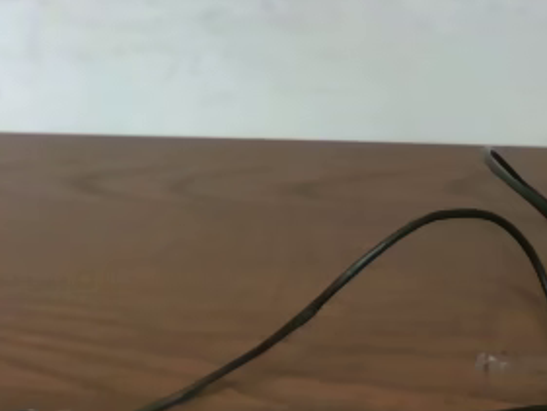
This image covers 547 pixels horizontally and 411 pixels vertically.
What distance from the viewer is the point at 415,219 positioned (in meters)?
0.480

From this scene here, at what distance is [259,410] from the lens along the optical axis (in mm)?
322

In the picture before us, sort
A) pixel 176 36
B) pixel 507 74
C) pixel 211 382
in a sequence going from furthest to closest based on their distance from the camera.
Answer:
pixel 176 36
pixel 507 74
pixel 211 382

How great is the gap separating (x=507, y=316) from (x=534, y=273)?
0.052m

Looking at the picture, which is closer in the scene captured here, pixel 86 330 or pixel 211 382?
pixel 211 382

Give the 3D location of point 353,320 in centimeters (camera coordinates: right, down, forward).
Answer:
(4.9, 7.0, 37.8)

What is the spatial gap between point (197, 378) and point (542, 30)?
0.411m

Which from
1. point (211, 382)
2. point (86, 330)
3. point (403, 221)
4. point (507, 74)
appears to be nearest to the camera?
point (211, 382)

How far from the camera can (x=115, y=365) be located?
367 mm

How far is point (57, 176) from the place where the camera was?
23.76 inches

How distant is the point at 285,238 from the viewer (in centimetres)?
47.1

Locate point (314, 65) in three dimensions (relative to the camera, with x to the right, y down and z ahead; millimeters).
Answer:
(40, -129, 595)

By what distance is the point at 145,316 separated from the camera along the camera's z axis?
0.403 m

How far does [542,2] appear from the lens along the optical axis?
1.705 ft

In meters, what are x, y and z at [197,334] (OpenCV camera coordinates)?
(-0.044, 0.077, 0.384)

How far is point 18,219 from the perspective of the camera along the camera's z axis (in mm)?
536

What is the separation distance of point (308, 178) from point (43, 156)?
0.854ft

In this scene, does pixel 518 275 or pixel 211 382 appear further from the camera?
pixel 518 275

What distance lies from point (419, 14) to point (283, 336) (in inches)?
12.86

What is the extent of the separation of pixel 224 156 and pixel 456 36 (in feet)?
0.783

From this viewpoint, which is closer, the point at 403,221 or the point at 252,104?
the point at 403,221

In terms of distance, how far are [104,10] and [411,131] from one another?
30.6cm

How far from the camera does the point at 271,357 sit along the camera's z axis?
14.03 inches
